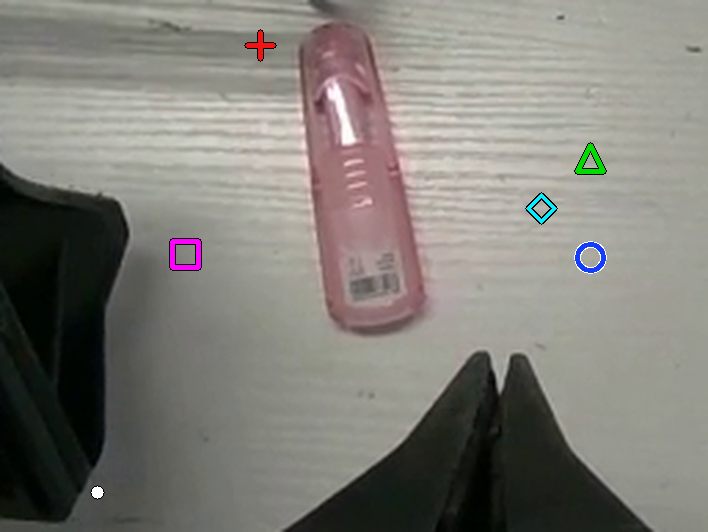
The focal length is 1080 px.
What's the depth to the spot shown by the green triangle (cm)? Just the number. 30.6
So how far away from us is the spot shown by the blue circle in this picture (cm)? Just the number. 30.4
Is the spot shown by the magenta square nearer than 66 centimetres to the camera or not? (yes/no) Yes
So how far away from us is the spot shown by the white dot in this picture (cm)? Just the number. 31.1
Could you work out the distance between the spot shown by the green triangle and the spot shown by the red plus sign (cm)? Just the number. 10.0
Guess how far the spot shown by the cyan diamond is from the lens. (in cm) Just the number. 30.6
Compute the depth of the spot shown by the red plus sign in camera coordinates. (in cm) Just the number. 31.7
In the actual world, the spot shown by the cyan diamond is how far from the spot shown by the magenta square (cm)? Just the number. 10.1
